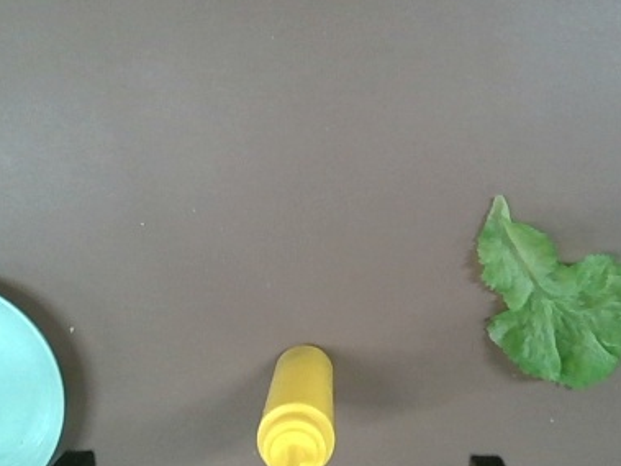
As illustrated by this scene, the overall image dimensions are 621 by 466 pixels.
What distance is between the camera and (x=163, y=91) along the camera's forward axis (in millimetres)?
499

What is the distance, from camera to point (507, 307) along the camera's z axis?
513 mm

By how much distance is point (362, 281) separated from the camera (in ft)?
1.684

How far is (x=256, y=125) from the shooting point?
500 millimetres

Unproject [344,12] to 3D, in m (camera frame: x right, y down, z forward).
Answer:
(0.027, -0.169, 0.488)

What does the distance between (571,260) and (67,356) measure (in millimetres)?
420

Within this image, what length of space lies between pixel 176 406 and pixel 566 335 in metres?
0.325

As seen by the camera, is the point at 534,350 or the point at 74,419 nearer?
the point at 534,350

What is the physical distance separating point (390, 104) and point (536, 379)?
0.257 m

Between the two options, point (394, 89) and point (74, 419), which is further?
point (74, 419)

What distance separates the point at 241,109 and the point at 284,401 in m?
0.229

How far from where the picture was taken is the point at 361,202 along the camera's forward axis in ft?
1.658

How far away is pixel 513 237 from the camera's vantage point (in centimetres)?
49.5

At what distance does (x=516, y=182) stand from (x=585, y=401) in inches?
7.62

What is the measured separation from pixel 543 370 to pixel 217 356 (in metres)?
0.263

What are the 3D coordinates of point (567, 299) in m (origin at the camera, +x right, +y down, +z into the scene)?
(0.207, 0.053, 0.502)

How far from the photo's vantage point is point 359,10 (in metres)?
0.488

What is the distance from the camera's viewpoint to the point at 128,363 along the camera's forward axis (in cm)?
52.6

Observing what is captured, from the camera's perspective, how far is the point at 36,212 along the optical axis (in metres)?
0.513

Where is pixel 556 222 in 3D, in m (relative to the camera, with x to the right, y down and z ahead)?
(0.198, -0.008, 0.504)
